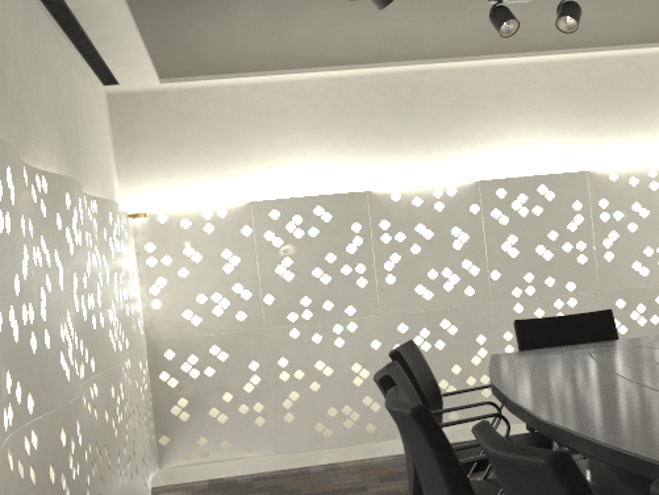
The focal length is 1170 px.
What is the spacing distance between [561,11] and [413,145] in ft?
5.70

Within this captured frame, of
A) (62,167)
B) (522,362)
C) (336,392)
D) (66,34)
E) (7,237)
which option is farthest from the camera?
(336,392)

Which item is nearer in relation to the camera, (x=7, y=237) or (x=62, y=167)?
(x=7, y=237)

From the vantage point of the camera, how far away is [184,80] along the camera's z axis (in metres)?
5.92

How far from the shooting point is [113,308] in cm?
470

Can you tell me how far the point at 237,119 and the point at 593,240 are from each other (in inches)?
78.2

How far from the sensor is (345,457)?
6.18m

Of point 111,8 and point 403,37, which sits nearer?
point 111,8

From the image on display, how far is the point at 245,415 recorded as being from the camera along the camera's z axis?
6.01m

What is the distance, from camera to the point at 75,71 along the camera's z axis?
4904mm

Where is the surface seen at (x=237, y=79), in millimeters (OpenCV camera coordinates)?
(-456, -841, 5994)

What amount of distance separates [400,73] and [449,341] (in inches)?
57.0

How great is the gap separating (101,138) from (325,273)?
4.24ft

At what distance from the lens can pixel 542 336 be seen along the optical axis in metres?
4.61

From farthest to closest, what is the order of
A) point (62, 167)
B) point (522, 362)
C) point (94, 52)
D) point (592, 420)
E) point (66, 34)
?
point (94, 52) → point (66, 34) → point (62, 167) → point (522, 362) → point (592, 420)

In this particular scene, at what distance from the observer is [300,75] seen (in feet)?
19.8

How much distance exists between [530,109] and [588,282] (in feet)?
3.24

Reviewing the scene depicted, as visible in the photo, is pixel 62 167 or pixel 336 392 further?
pixel 336 392

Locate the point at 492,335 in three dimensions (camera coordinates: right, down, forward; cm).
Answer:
(86, 46, 611)

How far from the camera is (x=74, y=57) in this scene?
16.1ft

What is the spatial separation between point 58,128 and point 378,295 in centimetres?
230

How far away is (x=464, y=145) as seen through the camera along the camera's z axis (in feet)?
20.5

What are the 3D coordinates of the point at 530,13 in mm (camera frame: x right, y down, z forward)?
(1091, -1266, 6302)
